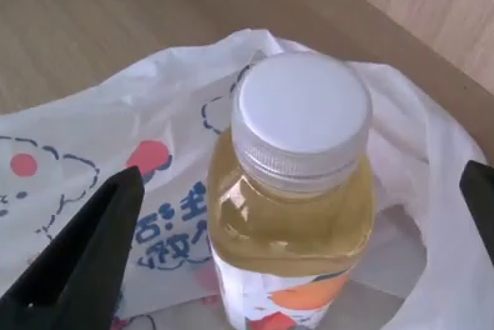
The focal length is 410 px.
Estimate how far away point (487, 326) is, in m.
0.169
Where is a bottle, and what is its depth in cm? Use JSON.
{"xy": [290, 173], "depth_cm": 10.5}
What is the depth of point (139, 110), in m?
0.203
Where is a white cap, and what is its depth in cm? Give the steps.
Position in the image: (301, 105)
Edges: (292, 192), (308, 53)
Span in pixels = sqrt((308 - 292)^2 + (192 - 53)^2) = 140 px
True span: about 3.8 cm
Distance from the camera = focal length * true span / span in pixels = 410 * 3.8 / 140 = 11.1 cm
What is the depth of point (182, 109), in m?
0.214
